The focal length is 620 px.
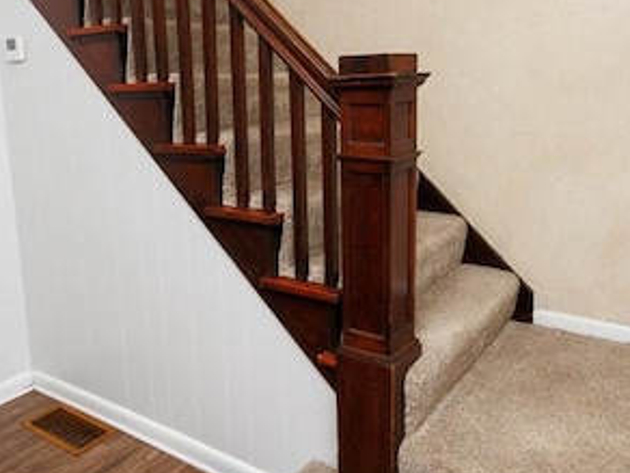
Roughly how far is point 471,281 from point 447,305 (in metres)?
0.27

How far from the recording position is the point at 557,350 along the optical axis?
2340 mm

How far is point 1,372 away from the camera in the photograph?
276 cm

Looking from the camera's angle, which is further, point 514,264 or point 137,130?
point 514,264

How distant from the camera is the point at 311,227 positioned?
2.07 metres

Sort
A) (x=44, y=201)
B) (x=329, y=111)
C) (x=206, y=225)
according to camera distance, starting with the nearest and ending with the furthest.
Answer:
(x=329, y=111), (x=206, y=225), (x=44, y=201)

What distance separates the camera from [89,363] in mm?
2621

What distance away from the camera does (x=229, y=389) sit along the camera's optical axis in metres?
2.15

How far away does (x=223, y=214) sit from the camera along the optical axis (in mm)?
1941

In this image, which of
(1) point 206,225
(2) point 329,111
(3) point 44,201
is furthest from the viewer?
(3) point 44,201

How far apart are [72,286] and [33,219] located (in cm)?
35

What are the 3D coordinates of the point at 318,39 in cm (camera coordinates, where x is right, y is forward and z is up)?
(1, 284, 93)

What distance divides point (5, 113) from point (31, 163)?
251mm

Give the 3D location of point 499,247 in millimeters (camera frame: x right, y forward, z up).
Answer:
(750, 2580, -35)

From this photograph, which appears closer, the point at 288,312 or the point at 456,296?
the point at 288,312

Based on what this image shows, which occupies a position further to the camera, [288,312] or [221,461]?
[221,461]

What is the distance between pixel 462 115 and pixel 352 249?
1.15 m

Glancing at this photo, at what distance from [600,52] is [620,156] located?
0.38 metres

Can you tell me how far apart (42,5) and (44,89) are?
1.06 ft

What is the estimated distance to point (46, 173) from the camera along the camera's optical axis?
2.50m

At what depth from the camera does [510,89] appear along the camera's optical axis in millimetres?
2393

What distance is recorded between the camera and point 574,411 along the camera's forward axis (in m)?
1.96

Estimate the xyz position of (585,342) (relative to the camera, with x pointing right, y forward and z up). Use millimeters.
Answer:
(1009, 2407, -385)
